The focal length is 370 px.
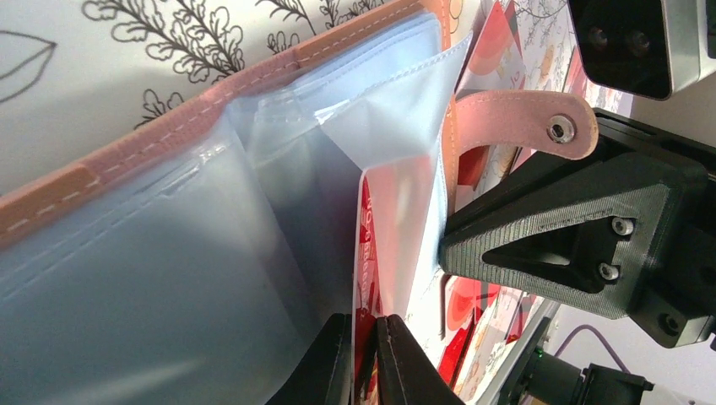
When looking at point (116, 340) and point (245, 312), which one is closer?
point (116, 340)

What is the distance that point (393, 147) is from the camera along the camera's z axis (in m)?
0.107

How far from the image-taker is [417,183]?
0.122 metres

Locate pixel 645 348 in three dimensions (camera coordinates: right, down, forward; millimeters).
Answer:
(522, 270, 660)

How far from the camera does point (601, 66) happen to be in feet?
0.460

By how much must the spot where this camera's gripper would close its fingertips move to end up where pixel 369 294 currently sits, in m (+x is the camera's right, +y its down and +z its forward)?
(0.001, -0.010, 0.001)

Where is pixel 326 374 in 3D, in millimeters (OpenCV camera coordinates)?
(-6, 30, 63)

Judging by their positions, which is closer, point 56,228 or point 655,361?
point 56,228

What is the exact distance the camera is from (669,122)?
0.145 meters

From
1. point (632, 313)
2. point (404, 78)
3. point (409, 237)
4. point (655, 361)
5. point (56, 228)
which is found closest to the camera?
point (56, 228)

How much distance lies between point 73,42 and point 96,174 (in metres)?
0.018

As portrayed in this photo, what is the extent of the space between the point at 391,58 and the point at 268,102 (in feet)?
0.131

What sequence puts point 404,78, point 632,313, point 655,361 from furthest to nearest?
point 655,361
point 632,313
point 404,78

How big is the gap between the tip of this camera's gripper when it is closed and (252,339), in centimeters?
2.9

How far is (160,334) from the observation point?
0.068 meters

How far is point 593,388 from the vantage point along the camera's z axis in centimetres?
44.2

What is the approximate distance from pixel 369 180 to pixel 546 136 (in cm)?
6.6

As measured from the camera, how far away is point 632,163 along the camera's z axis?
12.4 cm

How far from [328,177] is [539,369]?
1.676ft

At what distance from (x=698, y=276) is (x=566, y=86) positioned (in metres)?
0.187

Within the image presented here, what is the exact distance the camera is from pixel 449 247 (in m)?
0.140

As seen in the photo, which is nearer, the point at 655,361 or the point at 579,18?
the point at 579,18

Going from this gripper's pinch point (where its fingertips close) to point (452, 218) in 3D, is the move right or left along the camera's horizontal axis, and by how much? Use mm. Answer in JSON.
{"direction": "right", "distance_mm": 36}

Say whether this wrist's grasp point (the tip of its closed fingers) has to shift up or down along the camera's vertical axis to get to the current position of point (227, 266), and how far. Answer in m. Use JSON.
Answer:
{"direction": "up", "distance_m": 0.021}

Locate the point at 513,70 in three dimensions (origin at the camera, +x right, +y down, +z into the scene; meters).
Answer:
(0.075, -0.064, 0.177)

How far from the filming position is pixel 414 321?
169 millimetres

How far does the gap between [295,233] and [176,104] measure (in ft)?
0.138
